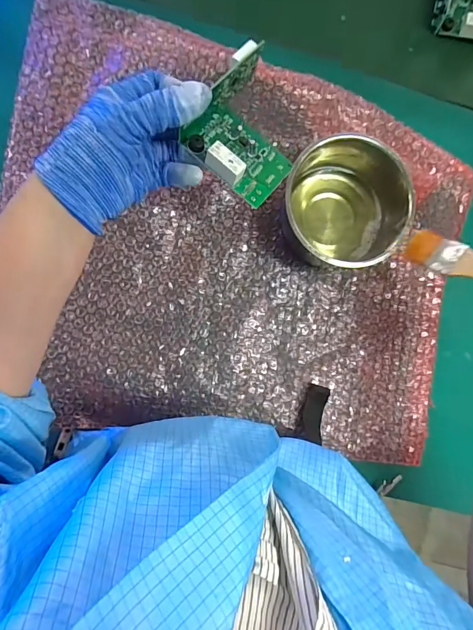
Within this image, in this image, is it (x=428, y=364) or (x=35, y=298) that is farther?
(x=428, y=364)

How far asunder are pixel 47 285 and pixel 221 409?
0.213 meters

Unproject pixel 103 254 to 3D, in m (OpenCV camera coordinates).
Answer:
(-0.137, -0.062, 0.394)

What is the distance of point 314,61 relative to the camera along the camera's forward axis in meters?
0.499

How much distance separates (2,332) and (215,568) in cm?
20.8

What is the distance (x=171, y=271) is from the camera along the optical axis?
15.96 inches

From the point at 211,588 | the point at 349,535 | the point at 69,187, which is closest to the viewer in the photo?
the point at 211,588

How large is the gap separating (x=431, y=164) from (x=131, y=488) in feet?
1.370

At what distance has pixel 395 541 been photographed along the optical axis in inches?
11.47

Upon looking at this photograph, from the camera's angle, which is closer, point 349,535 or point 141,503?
point 141,503

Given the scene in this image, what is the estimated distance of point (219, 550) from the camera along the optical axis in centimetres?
16.6

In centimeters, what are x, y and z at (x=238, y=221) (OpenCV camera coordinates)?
(0.2, -10.0, 41.4)

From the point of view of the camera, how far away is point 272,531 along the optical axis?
0.668 feet

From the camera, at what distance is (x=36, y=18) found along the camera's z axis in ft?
1.295

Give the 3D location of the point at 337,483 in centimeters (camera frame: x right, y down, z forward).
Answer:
(8.5, 14.3, 31.6)

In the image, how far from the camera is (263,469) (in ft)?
0.689

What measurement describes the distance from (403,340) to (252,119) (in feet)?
0.956

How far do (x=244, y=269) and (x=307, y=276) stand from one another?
6.9cm

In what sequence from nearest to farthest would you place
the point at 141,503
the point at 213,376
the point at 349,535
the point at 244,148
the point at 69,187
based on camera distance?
the point at 141,503
the point at 349,535
the point at 69,187
the point at 244,148
the point at 213,376

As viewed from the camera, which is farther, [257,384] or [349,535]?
[257,384]

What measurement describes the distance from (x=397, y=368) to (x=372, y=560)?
9.95 inches

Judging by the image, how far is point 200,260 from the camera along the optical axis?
1.343 ft

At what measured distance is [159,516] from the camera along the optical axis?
0.625 feet
